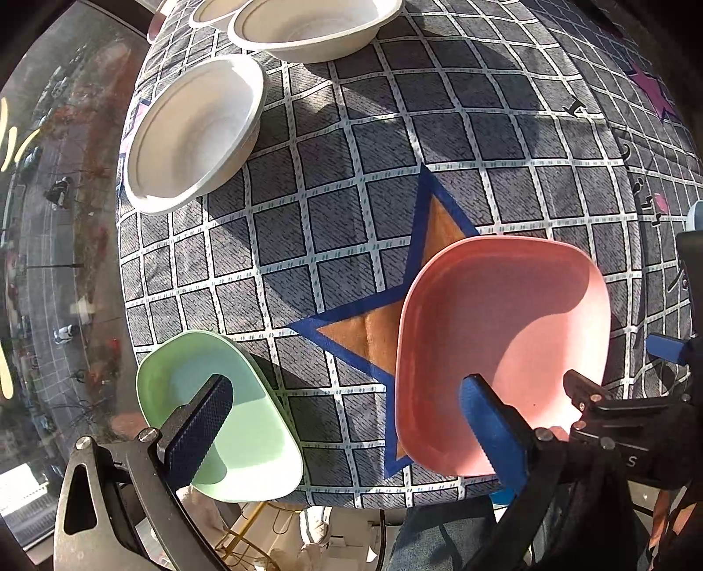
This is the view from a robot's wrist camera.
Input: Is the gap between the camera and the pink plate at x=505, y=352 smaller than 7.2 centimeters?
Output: nope
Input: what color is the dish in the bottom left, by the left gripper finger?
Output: light green
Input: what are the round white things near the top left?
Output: bowls
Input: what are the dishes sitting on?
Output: a patterned fabric cover
